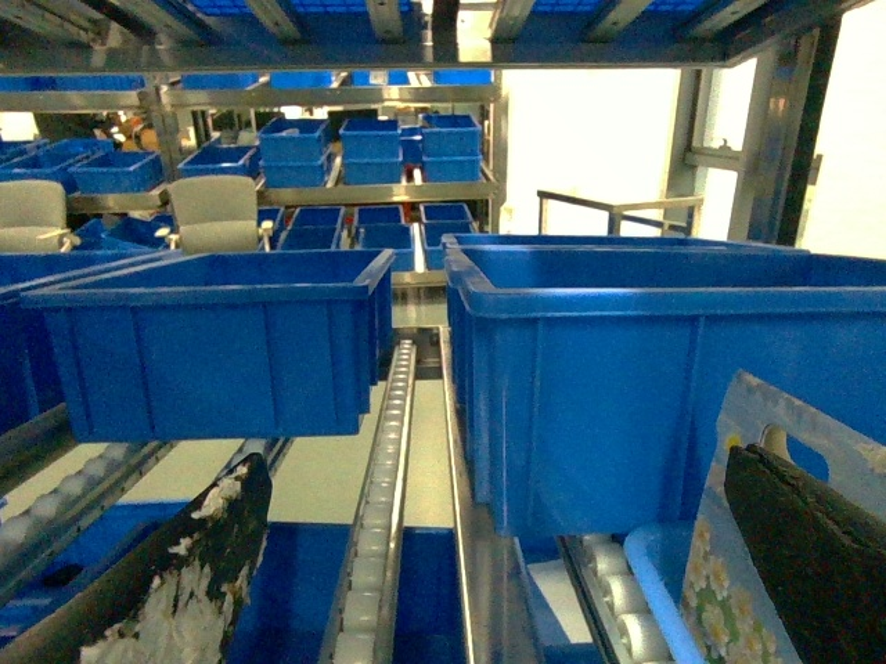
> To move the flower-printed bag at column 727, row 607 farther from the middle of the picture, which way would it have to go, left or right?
Right.
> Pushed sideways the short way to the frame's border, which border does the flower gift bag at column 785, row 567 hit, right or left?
Right.
